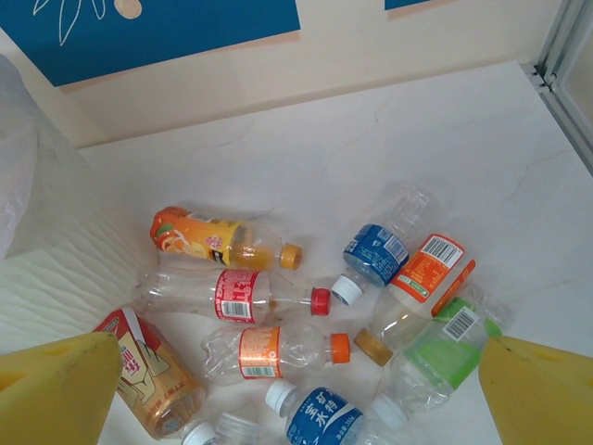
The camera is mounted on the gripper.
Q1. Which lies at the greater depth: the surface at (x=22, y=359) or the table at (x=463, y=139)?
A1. The table at (x=463, y=139).

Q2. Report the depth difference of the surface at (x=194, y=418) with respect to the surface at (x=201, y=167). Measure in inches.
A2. -8.9 inches.

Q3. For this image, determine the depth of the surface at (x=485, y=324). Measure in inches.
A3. 13.4 inches.

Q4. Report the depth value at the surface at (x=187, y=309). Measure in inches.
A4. 17.4 inches.

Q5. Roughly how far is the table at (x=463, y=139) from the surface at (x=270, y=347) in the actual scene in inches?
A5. 15.8 inches.

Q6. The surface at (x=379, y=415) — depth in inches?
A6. 13.2 inches.

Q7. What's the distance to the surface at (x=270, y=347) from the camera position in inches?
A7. 14.5 inches.

